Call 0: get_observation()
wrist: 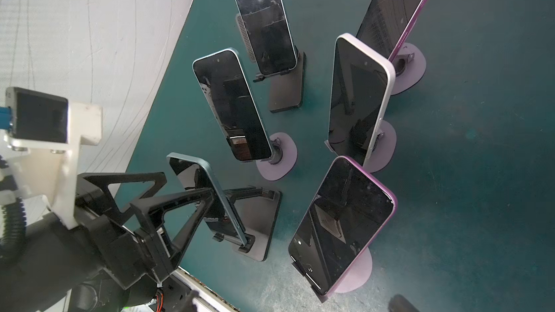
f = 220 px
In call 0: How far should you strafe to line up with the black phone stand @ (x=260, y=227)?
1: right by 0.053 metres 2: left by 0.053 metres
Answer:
2
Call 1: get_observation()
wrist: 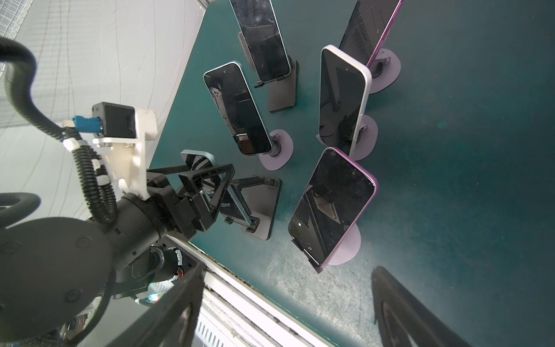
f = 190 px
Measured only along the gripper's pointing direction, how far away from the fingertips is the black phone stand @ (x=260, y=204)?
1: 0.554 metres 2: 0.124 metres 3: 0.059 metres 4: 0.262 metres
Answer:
4
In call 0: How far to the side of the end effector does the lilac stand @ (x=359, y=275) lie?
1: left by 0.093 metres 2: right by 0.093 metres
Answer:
2
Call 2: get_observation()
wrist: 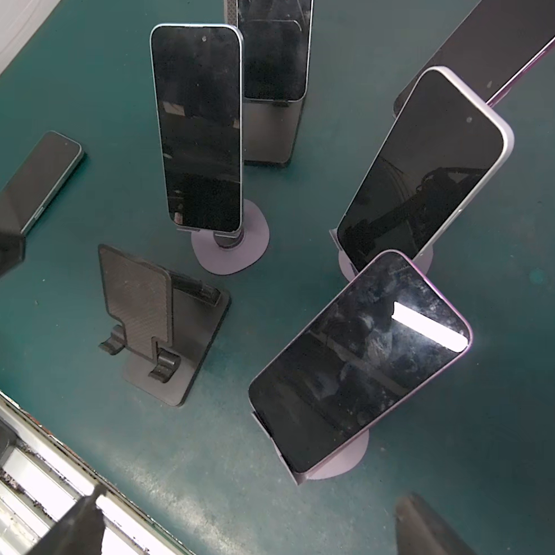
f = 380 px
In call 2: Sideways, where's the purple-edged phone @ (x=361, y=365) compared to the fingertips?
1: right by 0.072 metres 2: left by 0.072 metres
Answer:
1
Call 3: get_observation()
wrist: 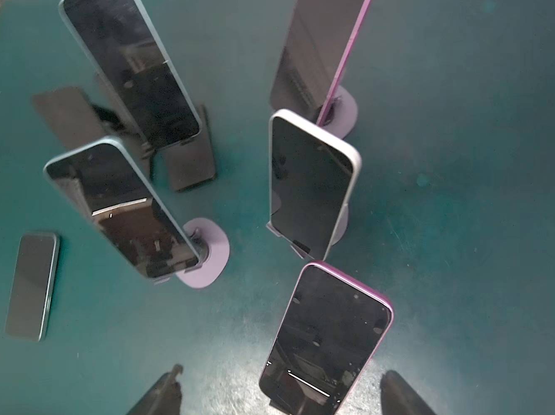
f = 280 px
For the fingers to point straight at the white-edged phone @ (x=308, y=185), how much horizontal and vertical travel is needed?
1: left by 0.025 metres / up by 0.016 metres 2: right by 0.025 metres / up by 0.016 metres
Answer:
2
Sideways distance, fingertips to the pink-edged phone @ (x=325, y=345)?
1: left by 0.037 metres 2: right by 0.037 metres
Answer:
2
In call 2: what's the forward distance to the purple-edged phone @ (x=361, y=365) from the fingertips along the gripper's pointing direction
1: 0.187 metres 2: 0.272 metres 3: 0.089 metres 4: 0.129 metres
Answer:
4
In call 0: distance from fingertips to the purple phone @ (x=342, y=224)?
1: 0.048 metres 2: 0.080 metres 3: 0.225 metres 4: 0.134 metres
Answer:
4
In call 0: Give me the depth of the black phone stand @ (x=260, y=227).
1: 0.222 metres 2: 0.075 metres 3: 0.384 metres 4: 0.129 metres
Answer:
3
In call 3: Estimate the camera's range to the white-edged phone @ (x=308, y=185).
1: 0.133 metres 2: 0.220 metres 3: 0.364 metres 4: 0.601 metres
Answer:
2
